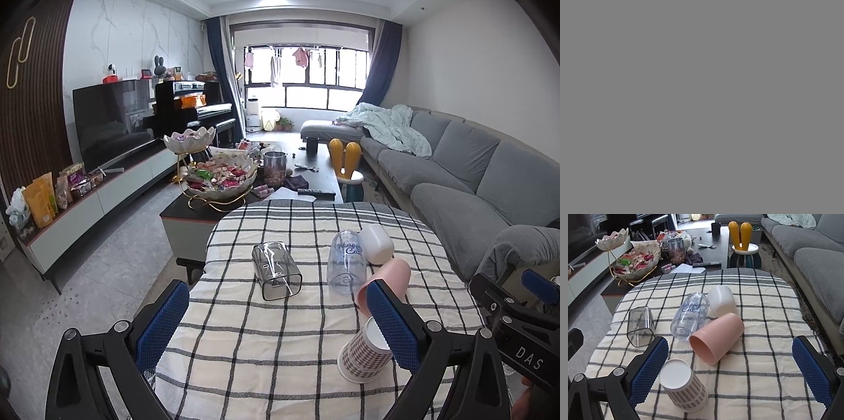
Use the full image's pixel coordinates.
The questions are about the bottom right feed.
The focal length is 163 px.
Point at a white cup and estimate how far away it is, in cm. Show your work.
Pixel: (721, 300)
Opposite edges: (708, 303), (734, 298)
Size in the image = sqrt((734 - 708)^2 + (303 - 298)^2) = 26 px
True size ≈ 6.7 cm
Distance from the camera = focal length * true size / size in the image = 163 * 6.7 / 26 = 42.0 cm
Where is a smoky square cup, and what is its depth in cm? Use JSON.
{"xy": [640, 326], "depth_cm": 33.2}
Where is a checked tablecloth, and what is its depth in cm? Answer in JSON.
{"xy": [754, 396], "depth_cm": 25.7}
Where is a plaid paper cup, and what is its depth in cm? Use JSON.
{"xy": [684, 387], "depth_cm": 19.3}
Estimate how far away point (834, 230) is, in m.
1.362
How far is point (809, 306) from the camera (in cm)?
117.9
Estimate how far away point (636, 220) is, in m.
2.000
